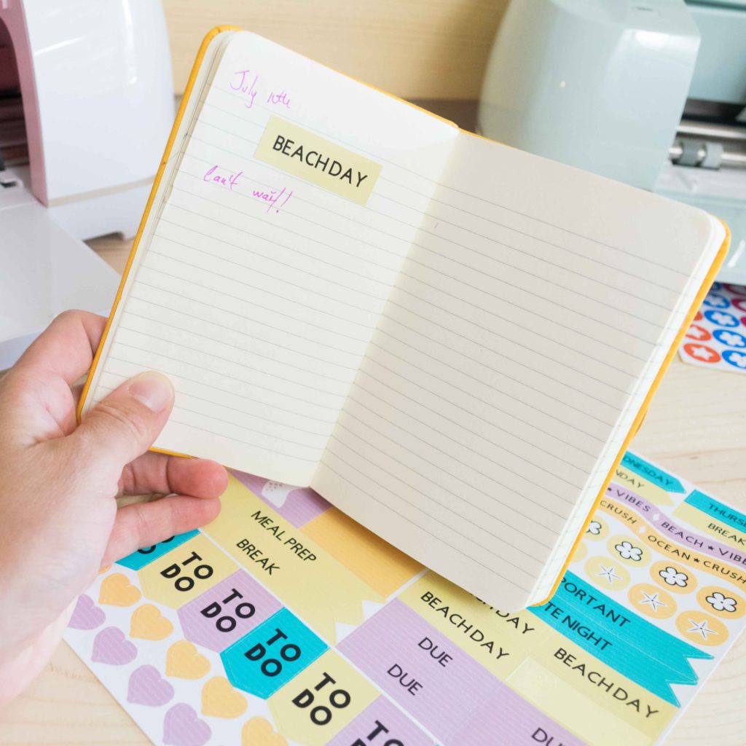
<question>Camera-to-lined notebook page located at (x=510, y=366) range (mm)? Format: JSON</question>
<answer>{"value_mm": 372}</answer>
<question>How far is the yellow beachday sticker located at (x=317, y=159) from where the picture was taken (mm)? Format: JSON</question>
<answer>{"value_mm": 369}</answer>
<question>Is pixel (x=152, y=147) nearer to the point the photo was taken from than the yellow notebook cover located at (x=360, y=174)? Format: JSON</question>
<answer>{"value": false}</answer>
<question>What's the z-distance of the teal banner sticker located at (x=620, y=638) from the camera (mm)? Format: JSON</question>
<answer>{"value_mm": 389}</answer>
